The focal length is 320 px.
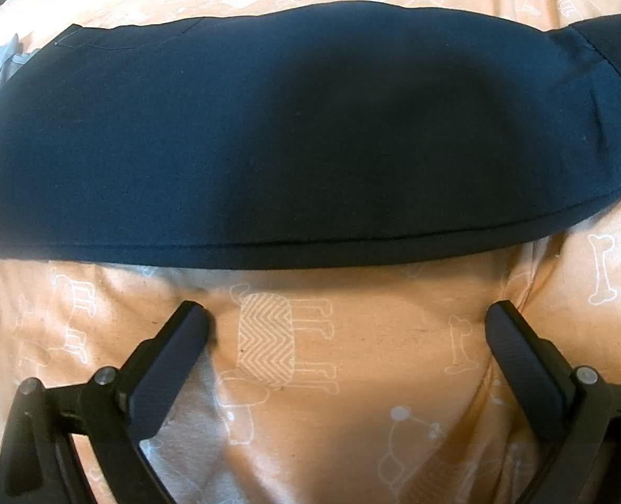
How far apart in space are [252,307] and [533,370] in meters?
0.094

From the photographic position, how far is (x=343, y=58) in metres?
0.136

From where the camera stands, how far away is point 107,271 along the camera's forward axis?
0.437ft

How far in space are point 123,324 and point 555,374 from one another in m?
0.157

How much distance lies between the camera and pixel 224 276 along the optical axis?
0.121m

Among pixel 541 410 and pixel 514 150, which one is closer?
pixel 541 410

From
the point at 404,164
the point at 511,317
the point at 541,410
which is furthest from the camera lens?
the point at 404,164

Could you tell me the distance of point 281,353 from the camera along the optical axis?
0.109m

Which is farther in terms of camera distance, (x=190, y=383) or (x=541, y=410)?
(x=190, y=383)

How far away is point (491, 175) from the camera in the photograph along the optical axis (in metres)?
0.112

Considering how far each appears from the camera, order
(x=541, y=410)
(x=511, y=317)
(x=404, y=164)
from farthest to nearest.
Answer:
(x=404, y=164) > (x=511, y=317) > (x=541, y=410)

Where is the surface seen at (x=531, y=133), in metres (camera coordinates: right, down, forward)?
(0.098, -0.052, 0.113)

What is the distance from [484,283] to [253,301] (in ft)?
0.280

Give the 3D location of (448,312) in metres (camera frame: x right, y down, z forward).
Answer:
(0.049, 0.023, 0.108)

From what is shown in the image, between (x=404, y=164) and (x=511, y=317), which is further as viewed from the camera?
(x=404, y=164)

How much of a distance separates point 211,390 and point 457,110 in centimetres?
15.2

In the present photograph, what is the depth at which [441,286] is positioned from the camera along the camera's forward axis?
0.359 ft

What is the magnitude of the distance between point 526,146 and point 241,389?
0.495 feet

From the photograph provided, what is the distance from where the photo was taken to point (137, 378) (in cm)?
6.9

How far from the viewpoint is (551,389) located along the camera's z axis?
2.29 inches

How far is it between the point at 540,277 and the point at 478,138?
63 millimetres

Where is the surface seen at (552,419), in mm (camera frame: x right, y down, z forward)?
(58, 43, 55)

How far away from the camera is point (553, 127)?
0.366ft
